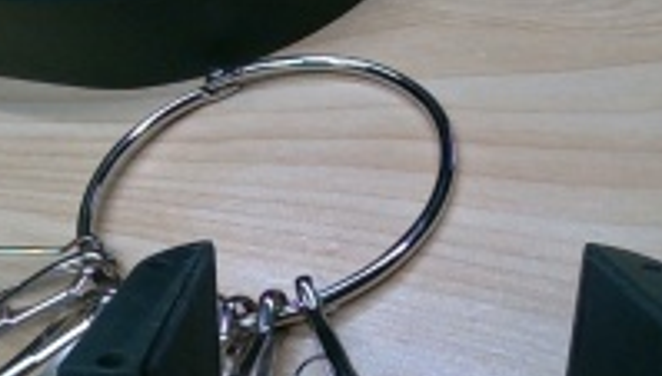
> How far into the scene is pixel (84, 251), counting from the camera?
approx. 16.0 centimetres
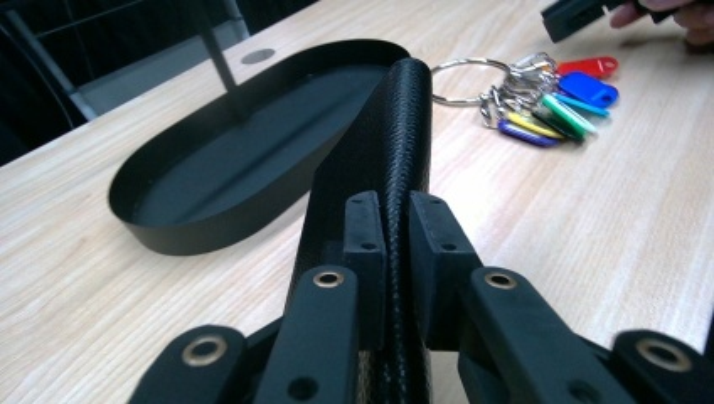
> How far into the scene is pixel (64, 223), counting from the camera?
approx. 31.0 centimetres
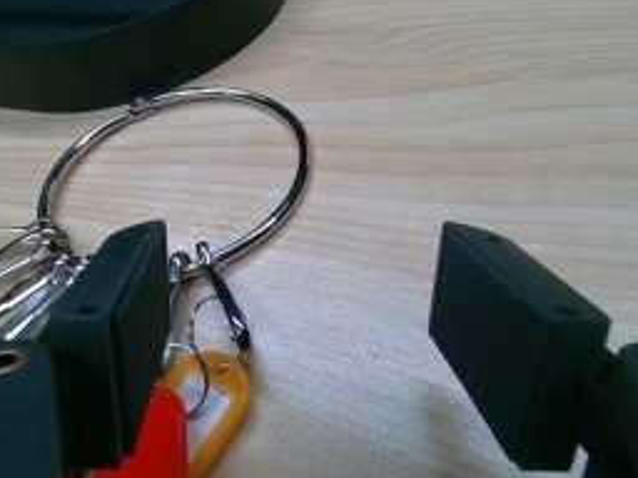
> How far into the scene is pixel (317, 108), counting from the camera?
approx. 18.6 centimetres
